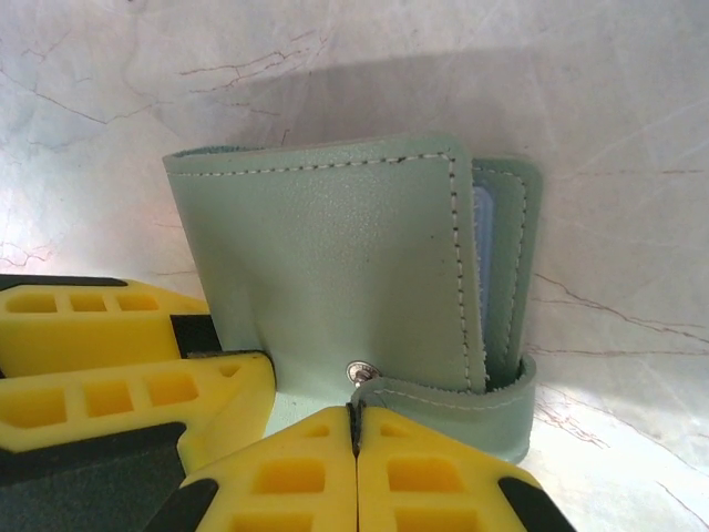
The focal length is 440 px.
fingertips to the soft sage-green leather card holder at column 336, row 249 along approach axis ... 0.010 meters
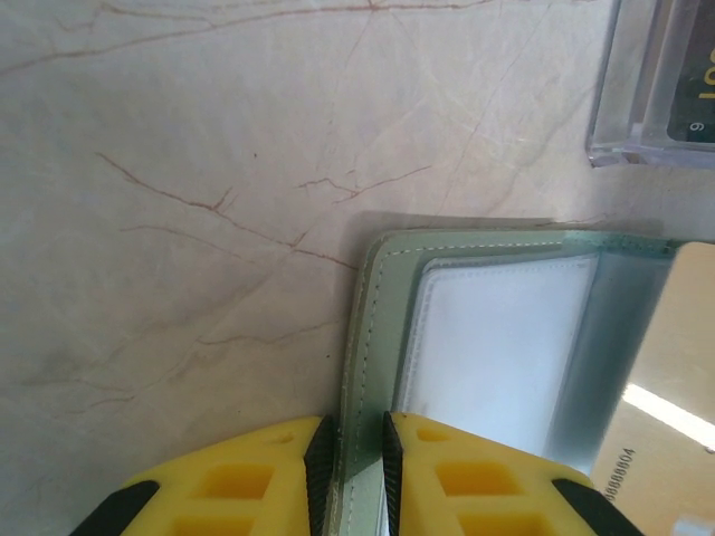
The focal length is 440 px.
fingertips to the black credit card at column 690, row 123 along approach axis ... 0.042 meters
